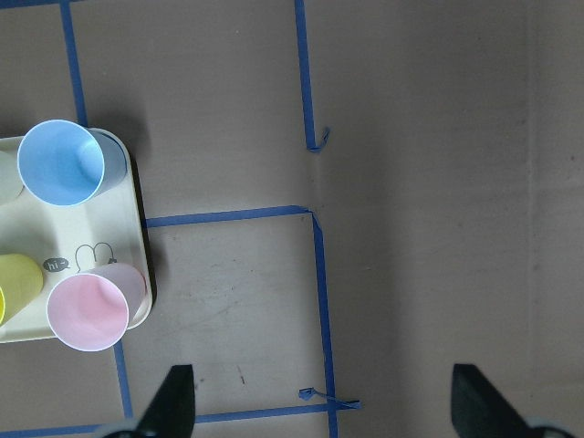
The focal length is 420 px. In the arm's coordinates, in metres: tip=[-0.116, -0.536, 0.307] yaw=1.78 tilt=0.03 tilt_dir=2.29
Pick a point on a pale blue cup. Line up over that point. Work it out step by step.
Pale blue cup: at (69, 163)
Spot straight below the gripper: (300, 244)
Offset right in the picture ≈ -0.239 m
Offset up in the picture ≈ 0.094 m
Picture right, in the arm's axes = (cos(yaw), sin(yaw)) = (cos(1.78), sin(1.78)) = (-0.208, 0.978)
Picture up, in the arm's axes = (-sin(yaw), cos(yaw)) = (-0.978, -0.208)
Move = offset right * picture right + offset up * picture up = -0.239 * (-0.208, 0.978) + 0.094 * (-0.978, -0.208) = (-0.042, -0.253) m
New position = tip + move = (-0.116, -0.536) + (-0.042, -0.253) = (-0.158, -0.789) m
Length of the move = sqrt((-0.042)^2 + (-0.253)^2) = 0.256 m
Lined up before the move (within 0.02 m)? 0.256 >= 0.02, so no
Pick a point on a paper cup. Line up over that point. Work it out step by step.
Paper cup: at (11, 187)
Spot straight below the gripper: (300, 244)
Offset right in the picture ≈ -0.290 m
Offset up in the picture ≈ 0.070 m
Picture right, in the arm's axes = (cos(yaw), sin(yaw)) = (cos(1.78), sin(1.78)) = (-0.208, 0.978)
Picture up, in the arm's axes = (-sin(yaw), cos(yaw)) = (-0.978, -0.208)
Move = offset right * picture right + offset up * picture up = -0.290 * (-0.208, 0.978) + 0.070 * (-0.978, -0.208) = (-0.008, -0.298) m
New position = tip + move = (-0.116, -0.536) + (-0.008, -0.298) = (-0.124, -0.834) m
Length of the move = sqrt((-0.008)^2 + (-0.298)^2) = 0.298 m
Lined up before the move (within 0.02 m)? 0.298 >= 0.02, so no
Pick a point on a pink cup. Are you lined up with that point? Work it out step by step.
Pink cup: at (92, 306)
Spot straight below the gripper: (300, 244)
Offset right in the picture ≈ -0.222 m
Offset up in the picture ≈ -0.056 m
Picture right, in the arm's axes = (cos(yaw), sin(yaw)) = (cos(1.78), sin(1.78)) = (-0.208, 0.978)
Picture up, in the arm's axes = (-sin(yaw), cos(yaw)) = (-0.978, -0.208)
Move = offset right * picture right + offset up * picture up = -0.222 * (-0.208, 0.978) + (-0.056) * (-0.978, -0.208) = (0.101, -0.205) m
New position = tip + move = (-0.116, -0.536) + (0.101, -0.205) = (-0.015, -0.741) m
Length of the move = sqrt(0.101^2 + (-0.205)^2) = 0.229 m
Lined up (within 0.02 m)? 0.229 >= 0.02, so no
